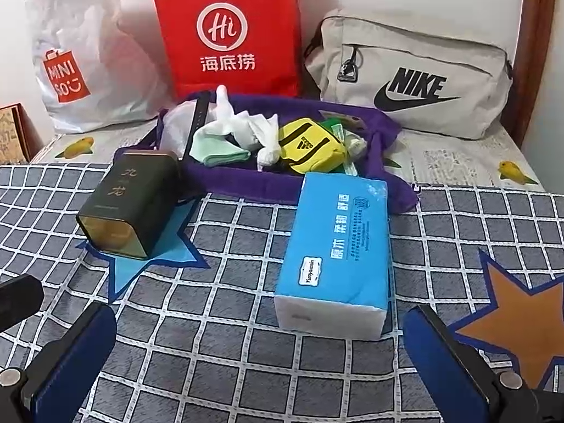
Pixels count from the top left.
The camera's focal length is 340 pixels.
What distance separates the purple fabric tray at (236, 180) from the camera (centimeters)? Roughly 39.9 cm.
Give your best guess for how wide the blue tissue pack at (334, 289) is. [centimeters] 8.6 cm
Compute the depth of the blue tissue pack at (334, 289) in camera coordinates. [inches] About 9.7 in from the camera.
